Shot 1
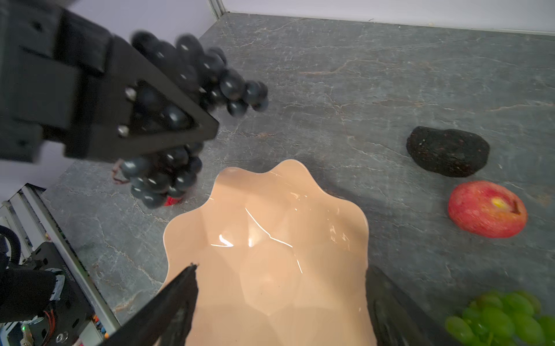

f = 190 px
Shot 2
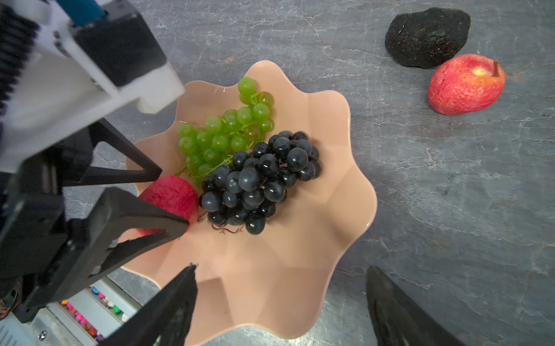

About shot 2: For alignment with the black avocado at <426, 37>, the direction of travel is right.
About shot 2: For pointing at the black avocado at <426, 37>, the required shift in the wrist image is up.
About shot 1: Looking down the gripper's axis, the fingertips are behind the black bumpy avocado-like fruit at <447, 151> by 14.8 centimeters.
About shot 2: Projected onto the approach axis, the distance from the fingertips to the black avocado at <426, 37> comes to 18.9 centimeters.
